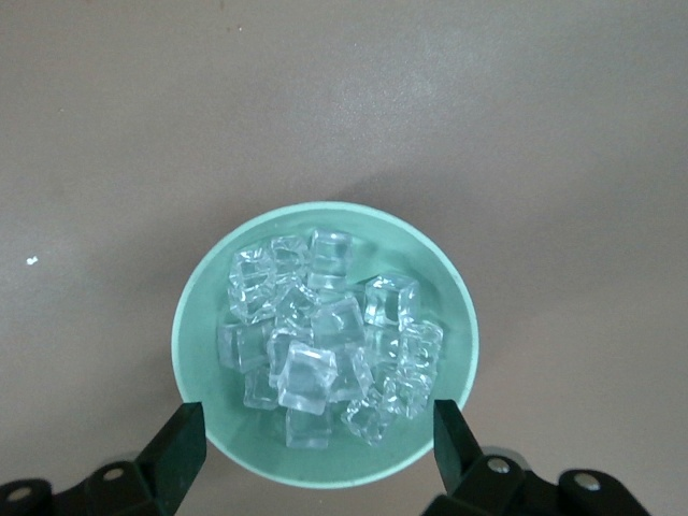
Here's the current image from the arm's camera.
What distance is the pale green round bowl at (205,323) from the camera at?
19.7 centimeters
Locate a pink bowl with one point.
no pink bowl visible
